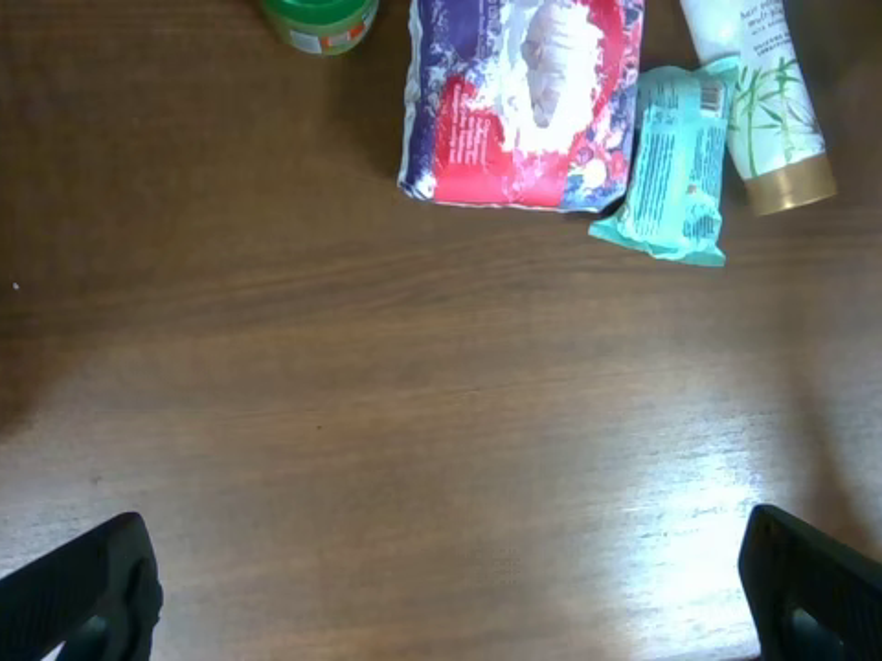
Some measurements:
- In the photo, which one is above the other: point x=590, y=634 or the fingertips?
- In the photo, the fingertips are above point x=590, y=634.
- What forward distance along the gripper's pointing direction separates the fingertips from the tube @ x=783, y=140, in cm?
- 29.7 centimeters forward.
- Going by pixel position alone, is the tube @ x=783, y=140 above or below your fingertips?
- In the photo, the tube @ x=783, y=140 is above the fingertips.
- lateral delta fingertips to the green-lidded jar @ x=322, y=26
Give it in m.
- Best guess: 0.065 meters left.
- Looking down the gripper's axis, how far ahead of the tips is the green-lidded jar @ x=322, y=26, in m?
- That'd be 0.259 meters.
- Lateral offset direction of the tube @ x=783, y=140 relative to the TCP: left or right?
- I'd say right.
